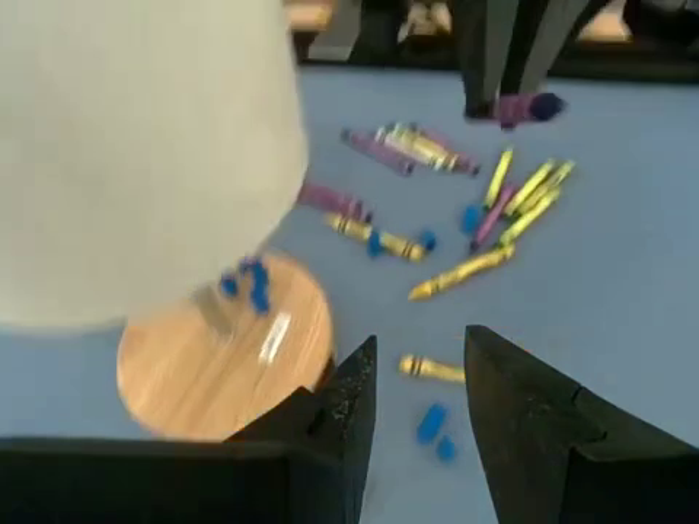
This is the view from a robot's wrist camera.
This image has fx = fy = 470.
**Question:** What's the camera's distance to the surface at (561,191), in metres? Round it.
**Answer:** 0.40 metres.

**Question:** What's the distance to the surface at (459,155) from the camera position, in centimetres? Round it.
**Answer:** 44 centimetres.

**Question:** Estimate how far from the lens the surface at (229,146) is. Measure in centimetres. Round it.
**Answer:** 14 centimetres.

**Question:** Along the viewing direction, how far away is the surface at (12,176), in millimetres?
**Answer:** 112 millimetres.

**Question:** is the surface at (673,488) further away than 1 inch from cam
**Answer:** Yes.

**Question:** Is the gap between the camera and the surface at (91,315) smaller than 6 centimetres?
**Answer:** No.

